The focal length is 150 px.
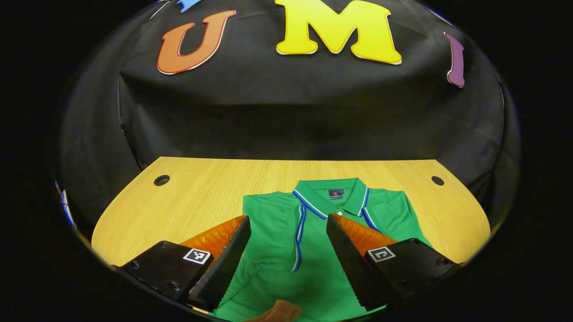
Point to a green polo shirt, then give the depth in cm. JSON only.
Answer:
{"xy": [277, 223], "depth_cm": 22.3}

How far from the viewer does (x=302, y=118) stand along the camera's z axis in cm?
31.1

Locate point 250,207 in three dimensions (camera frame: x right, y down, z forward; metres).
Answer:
(-0.070, 0.098, 0.261)

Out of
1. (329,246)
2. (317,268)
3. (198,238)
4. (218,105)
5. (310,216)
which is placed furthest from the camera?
(218,105)

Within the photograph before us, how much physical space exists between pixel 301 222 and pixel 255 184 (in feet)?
0.536

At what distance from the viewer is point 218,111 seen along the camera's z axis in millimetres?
311

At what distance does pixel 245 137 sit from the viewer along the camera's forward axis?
356 millimetres

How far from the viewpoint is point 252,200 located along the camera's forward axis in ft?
0.921

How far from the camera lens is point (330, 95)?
0.269 meters

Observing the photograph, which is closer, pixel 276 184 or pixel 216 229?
pixel 216 229

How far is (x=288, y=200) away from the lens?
0.921ft

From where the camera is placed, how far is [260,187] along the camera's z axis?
12.97 inches

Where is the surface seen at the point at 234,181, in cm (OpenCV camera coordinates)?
(-13.3, 5.4, 34.8)

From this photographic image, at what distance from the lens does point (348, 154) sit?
362 mm

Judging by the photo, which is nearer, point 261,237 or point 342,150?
point 261,237

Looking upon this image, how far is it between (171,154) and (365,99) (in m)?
0.645

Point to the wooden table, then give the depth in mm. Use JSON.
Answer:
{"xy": [188, 197], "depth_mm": 282}

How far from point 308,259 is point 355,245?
131 millimetres

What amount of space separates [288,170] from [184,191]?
29.4cm
